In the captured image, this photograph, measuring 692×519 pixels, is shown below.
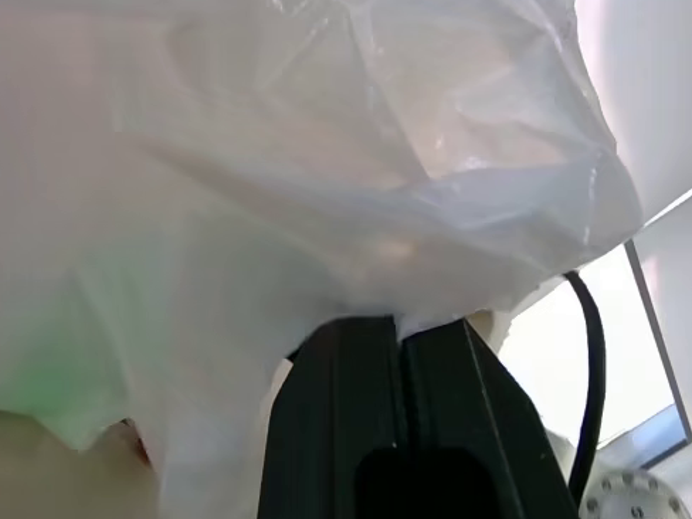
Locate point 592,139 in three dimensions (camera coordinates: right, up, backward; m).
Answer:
(0.047, 0.023, -0.106)

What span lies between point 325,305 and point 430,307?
17mm

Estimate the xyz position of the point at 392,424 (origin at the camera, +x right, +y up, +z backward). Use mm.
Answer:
(5, -18, -62)

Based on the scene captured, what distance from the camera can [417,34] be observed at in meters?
0.117

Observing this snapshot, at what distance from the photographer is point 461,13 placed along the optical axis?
0.122 meters

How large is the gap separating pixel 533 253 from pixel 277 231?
0.134ft

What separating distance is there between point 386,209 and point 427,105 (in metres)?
0.037

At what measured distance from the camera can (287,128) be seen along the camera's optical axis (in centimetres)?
10.1

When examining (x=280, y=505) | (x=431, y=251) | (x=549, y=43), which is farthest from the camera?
(x=549, y=43)

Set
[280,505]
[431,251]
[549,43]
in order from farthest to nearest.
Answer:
1. [549,43]
2. [431,251]
3. [280,505]

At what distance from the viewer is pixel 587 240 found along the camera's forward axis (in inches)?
3.68

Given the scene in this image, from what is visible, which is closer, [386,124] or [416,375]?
[416,375]

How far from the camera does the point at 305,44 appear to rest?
105 mm

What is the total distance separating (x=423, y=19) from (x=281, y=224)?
0.196ft

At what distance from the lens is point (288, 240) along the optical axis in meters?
0.091

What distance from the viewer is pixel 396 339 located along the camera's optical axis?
0.242 ft

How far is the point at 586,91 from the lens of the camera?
0.454 feet

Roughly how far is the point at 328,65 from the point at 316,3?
1.5 cm

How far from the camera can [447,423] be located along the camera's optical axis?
6.3 cm

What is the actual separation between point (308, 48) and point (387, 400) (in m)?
0.070

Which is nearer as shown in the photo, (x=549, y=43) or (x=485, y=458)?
(x=485, y=458)

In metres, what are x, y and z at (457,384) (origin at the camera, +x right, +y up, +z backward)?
(0.013, -0.015, -0.069)

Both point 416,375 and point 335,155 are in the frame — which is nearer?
point 416,375
